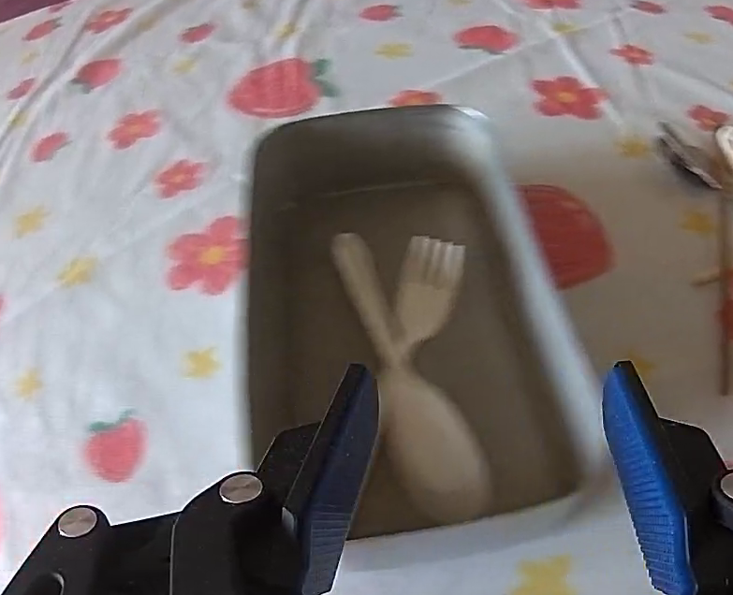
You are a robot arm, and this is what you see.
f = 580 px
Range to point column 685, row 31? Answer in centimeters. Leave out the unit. 42.8
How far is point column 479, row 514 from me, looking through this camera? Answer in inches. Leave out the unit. 8.5
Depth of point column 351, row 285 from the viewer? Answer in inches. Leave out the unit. 11.1
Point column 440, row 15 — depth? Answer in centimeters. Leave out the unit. 45.6
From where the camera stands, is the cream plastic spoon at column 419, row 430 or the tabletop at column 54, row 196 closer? cream plastic spoon
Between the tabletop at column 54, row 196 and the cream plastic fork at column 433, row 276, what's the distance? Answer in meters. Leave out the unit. 0.275
